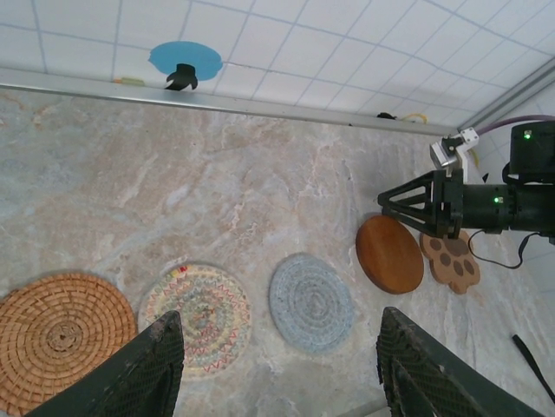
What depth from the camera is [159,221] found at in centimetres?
35.0

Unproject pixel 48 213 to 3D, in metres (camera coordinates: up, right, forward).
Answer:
(-0.003, -0.208, 0.307)

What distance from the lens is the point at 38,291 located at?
273mm

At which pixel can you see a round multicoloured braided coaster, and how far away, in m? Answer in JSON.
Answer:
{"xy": [196, 308], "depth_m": 0.321}

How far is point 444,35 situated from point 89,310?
1.866ft

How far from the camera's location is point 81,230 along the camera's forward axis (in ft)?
1.03

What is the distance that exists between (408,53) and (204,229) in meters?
0.41

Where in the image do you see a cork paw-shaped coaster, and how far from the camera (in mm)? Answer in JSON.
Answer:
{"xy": [451, 261], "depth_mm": 513}

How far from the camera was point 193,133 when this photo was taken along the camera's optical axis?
0.42 metres

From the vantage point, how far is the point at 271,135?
47.3cm

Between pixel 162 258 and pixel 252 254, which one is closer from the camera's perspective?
pixel 162 258

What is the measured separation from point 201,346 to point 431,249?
1.192 feet

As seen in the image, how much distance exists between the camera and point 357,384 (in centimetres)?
36.5

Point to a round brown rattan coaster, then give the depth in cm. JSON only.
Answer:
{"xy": [56, 334], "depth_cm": 26.6}

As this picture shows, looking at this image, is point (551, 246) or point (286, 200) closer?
point (286, 200)

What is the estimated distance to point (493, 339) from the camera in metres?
0.49

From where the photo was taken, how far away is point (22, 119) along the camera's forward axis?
33.4 cm

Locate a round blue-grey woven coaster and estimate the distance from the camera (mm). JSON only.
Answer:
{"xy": [310, 301], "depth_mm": 378}

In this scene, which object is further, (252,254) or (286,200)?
(286,200)

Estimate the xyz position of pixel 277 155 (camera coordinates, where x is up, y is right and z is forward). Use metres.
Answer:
(0.074, 0.002, 0.462)

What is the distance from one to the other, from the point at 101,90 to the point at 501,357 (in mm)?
640
